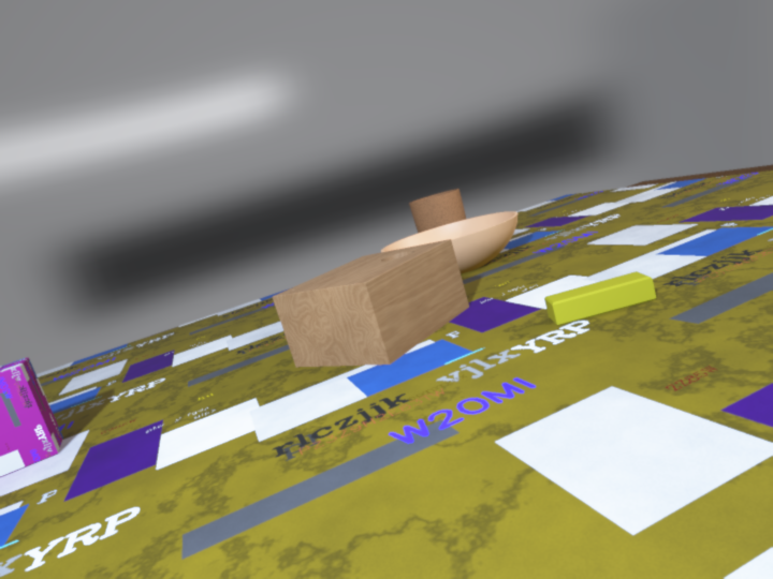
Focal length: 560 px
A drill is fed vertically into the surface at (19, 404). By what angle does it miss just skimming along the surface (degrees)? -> 0 degrees
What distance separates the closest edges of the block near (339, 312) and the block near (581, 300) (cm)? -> 8.8 centimeters
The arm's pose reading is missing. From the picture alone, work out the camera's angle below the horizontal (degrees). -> 11 degrees
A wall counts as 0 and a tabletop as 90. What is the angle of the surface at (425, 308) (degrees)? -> 0 degrees
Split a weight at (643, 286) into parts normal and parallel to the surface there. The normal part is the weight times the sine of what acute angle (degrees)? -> 1 degree
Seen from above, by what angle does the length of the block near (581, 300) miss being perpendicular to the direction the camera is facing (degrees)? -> 1 degree
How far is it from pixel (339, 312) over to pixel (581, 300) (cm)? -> 16.3 centimeters
